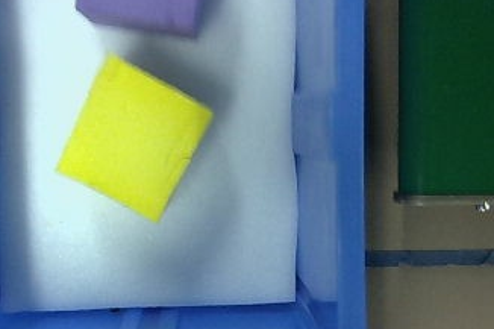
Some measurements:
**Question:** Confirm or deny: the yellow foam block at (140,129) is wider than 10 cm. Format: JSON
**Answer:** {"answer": false}

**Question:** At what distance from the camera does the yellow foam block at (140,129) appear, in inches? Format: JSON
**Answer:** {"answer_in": 13}

